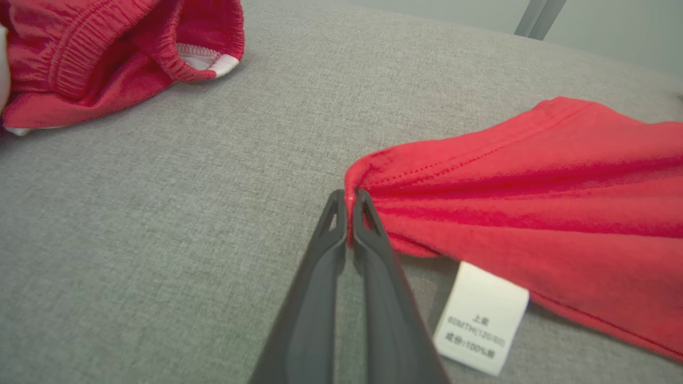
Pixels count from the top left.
Input: To grasp the label, what opening width is needed?
A. 2.6 cm
B. 10.3 cm
C. 5.1 cm
D. 20.6 cm
Output: A.
Input: When you look at this picture and think about how far things are from the camera, which would you say is nearer, the label or the garment at (539, 198)?
A. the garment
B. the label
Output: B.
